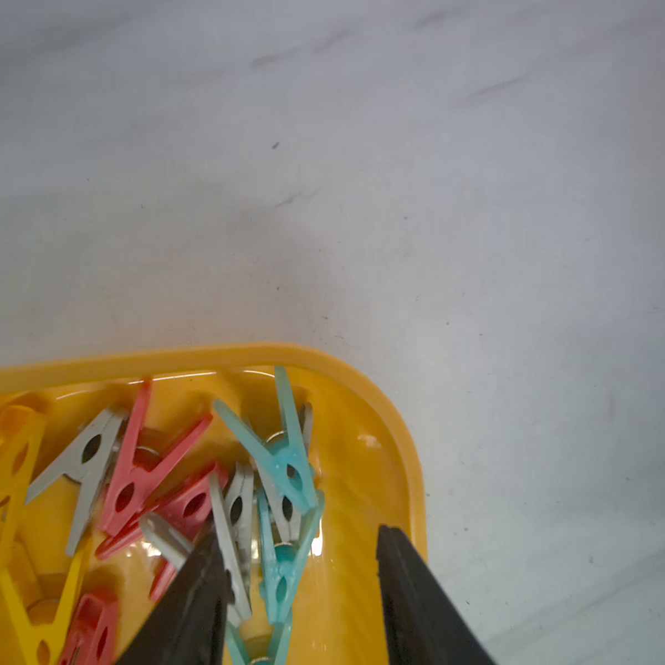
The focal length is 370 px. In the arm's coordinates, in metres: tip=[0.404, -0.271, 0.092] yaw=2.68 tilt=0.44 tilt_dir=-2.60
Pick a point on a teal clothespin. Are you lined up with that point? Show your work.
Teal clothespin: at (284, 559)
Going straight down, the gripper lands at: (254, 455)
Offset right in the image ≈ 0.012 m
Offset up in the image ≈ -0.044 m
Image right, in the arm's axes = (cos(yaw), sin(yaw)) = (cos(2.68), sin(2.68)) = (-0.895, 0.445)
Image up, in the arm's axes = (-sin(yaw), cos(yaw)) = (-0.445, -0.895)
Move = offset right × image right + offset up × image up = 0.012 × (-0.895, 0.445) + (-0.044) × (-0.445, -0.895) = (0.009, 0.045) m
Target = tip + move = (0.404, -0.271) + (0.009, 0.045) = (0.413, -0.226) m
Length of the move = √(0.009² + 0.045²) = 0.046 m
Lined up (within 0.02 m)? 0.046 ≥ 0.02, so no
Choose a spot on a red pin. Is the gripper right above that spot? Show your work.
Red pin: at (92, 631)
Going straight down, the gripper lands at: (254, 455)
Offset right in the image ≈ -0.063 m
Offset up in the image ≈ -0.062 m
Image right, in the arm's axes = (cos(yaw), sin(yaw)) = (cos(2.68), sin(2.68)) = (-0.895, 0.445)
Image up, in the arm's axes = (-sin(yaw), cos(yaw)) = (-0.445, -0.895)
Move = offset right × image right + offset up × image up = -0.063 × (-0.895, 0.445) + (-0.062) × (-0.445, -0.895) = (0.084, 0.027) m
Target = tip + move = (0.404, -0.271) + (0.084, 0.027) = (0.488, -0.244) m
Length of the move = √(0.084² + 0.027²) = 0.088 m
Lined up (within 0.02 m)? 0.088 ≥ 0.02, so no
